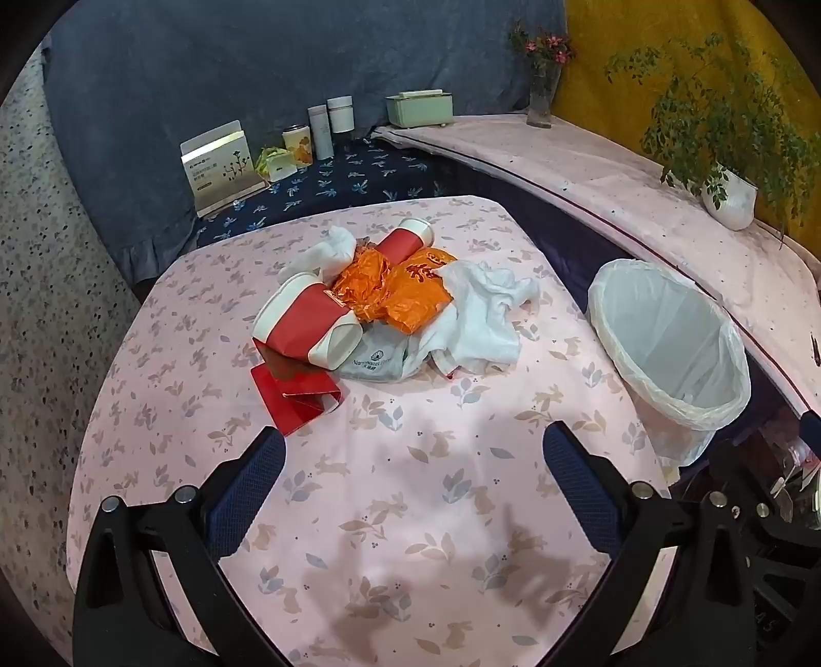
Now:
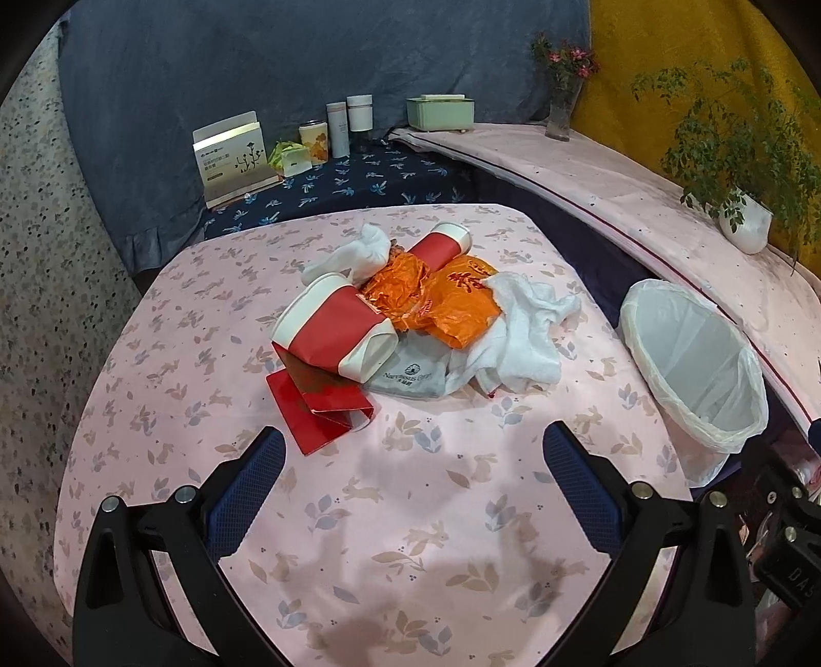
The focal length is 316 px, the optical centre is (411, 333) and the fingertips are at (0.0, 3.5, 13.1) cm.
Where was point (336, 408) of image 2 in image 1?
[306, 392]
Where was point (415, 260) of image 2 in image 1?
[378, 255]
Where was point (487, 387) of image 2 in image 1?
[445, 369]
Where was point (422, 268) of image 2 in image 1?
[383, 263]
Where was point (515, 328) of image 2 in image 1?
[471, 313]
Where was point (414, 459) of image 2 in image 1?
[378, 437]
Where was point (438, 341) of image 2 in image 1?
[396, 328]
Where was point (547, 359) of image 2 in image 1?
[505, 341]
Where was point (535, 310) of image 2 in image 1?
[491, 295]
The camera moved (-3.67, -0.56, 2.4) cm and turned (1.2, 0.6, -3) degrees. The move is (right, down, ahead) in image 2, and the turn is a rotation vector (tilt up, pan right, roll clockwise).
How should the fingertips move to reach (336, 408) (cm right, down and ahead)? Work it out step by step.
Match in image 1: (306, 392)
Lens distortion: too large to triangulate
Depth by eye ≈ 21.9 cm
Right of the camera ≈ -5.4 cm
Down from the camera ≈ 5.4 cm
Offset = (right, down, depth) − fingertips = (-5.4, 5.4, 21.9) − (0.0, 3.5, 13.1) = (-5.4, 1.9, 8.8) cm
Between the fingers? no
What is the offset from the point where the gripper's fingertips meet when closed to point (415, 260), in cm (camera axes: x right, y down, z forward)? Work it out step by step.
Match in image 1: (378, 255)
Lens distortion: small
With the camera's turn undone = (378, 255) rotated by (-1.2, -0.6, 3) degrees = (379, 260)
Disparity in x = 379 − 415 = -36 px
Pixels from centre = 379 − 411 = -32 px
Depth = (focal length × move right − pixels from centre × move ahead) / disparity = (316 × (-3.67) − (-32) × 2.4) / (-36) = (-1159.72 − (-76.8)) / (-36) = -1082.92 / (-36) = 30.1 cm
Right of the camera = (x − centre x) × depth / focal length = (415 − 411) × 30.1 / 316 = 0.4 cm
Down from the camera = (y − centre y) × depth / focal length = (260 − 333) × 30.1 / 316 = -7.0 cm
Offset = (right, down, depth) − fingertips = (0.4, -7.0, 30.1) − (0.0, 3.5, 13.1) = (0.4, -10.5, 17.0) cm
Between the fingers? no
